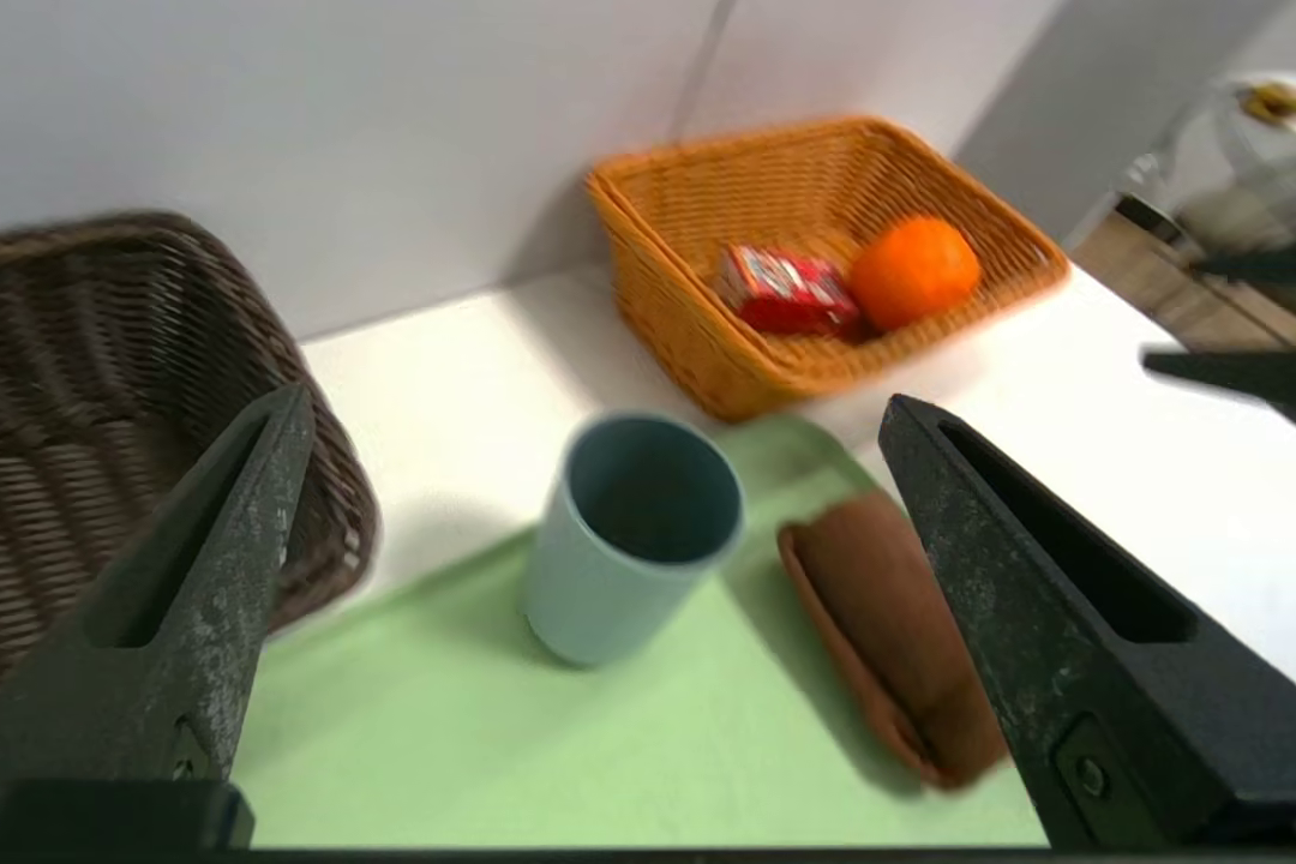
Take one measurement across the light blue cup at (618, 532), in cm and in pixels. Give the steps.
Actual span ≈ 11.2 cm
Edge pixels: (532, 627), (705, 438)
Span in the image = √((705 - 532)² + (627 - 438)²) = 256 px
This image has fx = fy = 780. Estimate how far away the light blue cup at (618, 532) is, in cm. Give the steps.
Depth = focal length · actual span / span in the image = 780 · 11.2 / 256 = 34.1 cm
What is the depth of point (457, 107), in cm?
38.2
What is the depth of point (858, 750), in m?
0.351
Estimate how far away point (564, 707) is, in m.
0.340
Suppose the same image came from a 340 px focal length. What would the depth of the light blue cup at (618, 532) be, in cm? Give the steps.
Depth = focal length · actual span / span in the image = 340 · 11.2 / 256 = 14.9 cm
